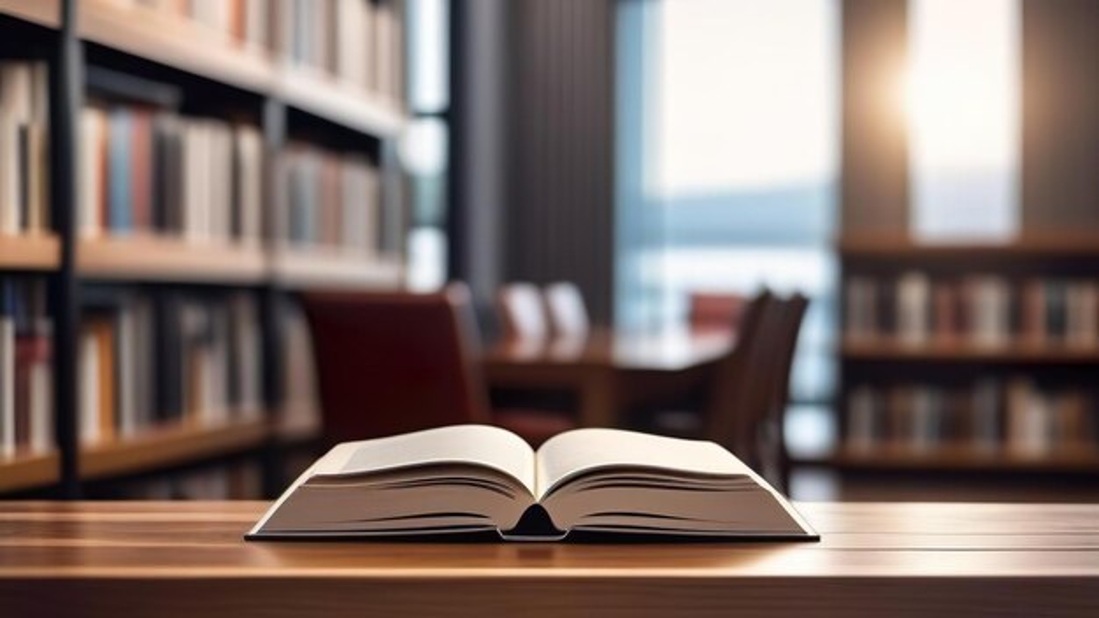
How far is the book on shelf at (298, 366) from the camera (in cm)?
388.3
